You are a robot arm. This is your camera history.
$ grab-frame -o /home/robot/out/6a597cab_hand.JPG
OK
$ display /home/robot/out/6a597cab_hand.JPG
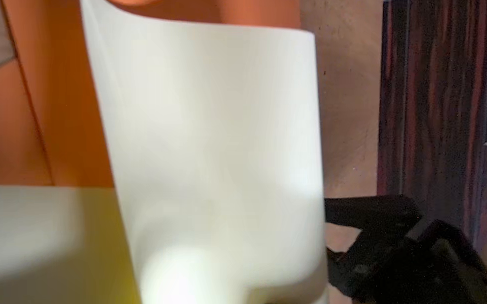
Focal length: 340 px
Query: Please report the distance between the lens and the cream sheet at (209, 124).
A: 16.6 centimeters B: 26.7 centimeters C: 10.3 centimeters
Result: C
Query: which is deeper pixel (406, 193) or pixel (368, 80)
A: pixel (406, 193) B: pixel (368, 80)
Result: A
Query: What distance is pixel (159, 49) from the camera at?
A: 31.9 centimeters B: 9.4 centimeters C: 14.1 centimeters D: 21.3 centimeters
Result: B
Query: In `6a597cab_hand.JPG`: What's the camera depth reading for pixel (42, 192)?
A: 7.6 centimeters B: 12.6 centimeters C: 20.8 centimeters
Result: A
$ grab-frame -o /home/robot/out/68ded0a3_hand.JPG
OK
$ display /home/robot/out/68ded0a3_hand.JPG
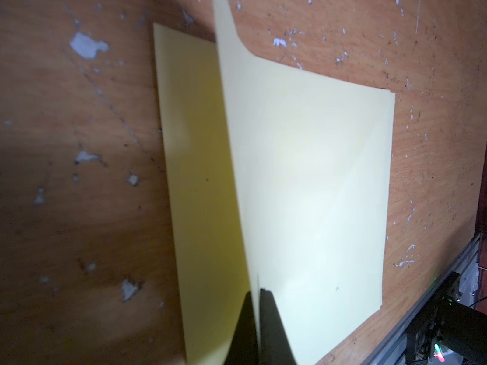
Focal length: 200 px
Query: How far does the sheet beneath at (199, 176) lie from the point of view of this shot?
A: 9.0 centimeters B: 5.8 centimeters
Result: A
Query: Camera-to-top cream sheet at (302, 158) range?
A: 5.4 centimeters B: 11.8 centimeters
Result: B
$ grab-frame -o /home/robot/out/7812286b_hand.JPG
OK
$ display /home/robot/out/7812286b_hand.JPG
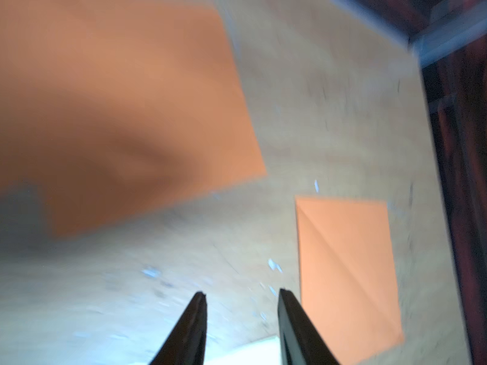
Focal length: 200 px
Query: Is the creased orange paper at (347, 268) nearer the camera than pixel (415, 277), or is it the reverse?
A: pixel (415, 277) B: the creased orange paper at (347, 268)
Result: B
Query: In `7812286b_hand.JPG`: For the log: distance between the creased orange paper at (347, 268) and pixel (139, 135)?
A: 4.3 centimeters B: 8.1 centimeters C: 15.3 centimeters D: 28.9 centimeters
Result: D
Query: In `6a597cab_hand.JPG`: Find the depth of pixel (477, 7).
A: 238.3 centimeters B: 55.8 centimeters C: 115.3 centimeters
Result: B
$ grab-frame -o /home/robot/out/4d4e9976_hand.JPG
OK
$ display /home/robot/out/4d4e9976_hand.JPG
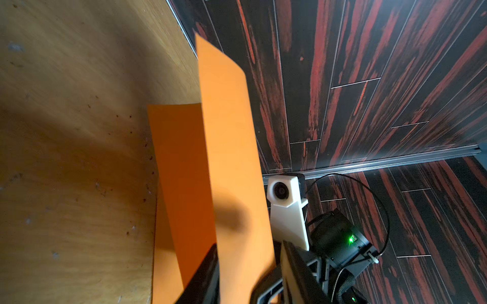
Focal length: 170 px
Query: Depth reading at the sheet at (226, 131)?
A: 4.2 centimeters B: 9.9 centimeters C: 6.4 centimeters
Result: B
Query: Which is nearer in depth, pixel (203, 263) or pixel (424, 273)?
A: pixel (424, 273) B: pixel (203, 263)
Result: B
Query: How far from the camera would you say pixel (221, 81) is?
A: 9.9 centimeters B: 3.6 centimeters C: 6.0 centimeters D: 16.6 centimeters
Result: A
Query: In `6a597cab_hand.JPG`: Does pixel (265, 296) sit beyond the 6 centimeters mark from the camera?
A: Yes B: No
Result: A
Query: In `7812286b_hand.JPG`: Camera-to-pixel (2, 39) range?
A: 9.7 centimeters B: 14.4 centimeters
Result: B
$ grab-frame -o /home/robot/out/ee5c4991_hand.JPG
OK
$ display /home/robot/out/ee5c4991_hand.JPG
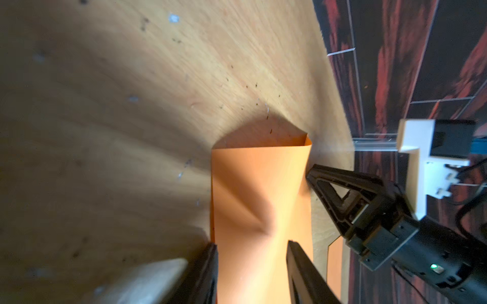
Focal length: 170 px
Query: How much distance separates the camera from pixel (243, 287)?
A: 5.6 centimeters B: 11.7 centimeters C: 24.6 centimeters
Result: B
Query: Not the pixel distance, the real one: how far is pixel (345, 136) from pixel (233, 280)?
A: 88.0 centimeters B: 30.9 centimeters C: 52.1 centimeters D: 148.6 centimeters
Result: C
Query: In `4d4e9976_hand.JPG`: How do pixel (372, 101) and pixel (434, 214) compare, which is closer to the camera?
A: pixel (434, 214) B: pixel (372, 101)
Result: B
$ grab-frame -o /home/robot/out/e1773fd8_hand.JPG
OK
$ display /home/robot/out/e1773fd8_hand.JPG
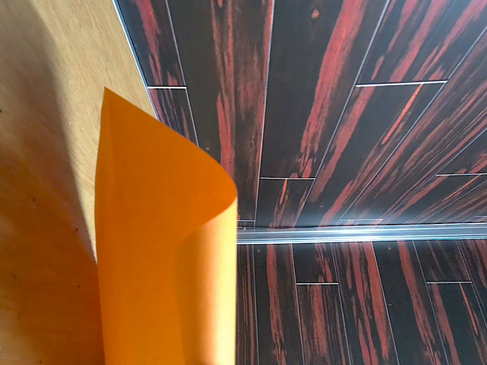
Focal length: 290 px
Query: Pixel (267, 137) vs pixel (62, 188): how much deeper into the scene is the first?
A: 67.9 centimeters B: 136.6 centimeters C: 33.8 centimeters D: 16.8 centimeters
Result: C
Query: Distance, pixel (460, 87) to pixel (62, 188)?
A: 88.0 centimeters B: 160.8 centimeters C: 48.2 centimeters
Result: C
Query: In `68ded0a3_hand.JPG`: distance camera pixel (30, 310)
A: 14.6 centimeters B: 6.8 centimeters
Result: B
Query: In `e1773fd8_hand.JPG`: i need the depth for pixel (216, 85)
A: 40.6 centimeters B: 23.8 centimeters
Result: A
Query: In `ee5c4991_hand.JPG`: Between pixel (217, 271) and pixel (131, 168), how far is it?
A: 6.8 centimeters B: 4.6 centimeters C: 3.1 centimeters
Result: A
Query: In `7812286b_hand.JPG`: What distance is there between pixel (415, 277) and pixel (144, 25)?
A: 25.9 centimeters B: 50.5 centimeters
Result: B
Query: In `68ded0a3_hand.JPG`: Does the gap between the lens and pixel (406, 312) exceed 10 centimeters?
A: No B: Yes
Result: B
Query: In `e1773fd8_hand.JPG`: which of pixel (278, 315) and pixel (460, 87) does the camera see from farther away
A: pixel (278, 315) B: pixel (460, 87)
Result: A
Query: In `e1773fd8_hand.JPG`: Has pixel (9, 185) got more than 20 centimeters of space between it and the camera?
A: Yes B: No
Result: B
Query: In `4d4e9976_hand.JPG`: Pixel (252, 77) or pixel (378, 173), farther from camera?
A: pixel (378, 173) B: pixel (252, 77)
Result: A
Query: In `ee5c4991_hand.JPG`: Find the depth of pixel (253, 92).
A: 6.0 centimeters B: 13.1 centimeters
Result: B
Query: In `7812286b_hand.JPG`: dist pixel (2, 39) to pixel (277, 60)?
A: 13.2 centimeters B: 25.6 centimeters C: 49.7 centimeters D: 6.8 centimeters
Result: B
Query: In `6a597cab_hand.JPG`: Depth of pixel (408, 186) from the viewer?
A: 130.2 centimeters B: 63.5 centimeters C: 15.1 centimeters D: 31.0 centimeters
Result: B
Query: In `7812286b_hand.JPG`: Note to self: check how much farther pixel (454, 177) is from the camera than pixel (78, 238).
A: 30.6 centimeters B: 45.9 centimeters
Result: A
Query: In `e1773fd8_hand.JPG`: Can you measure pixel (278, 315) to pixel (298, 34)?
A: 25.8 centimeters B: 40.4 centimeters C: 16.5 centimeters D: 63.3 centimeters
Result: D
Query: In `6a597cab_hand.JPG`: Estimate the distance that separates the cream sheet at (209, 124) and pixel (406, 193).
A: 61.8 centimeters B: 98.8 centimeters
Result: A
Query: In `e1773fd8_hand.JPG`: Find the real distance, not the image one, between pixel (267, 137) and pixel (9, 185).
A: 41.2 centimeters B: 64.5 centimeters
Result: A
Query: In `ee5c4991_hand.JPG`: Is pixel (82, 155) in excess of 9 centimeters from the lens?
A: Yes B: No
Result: B
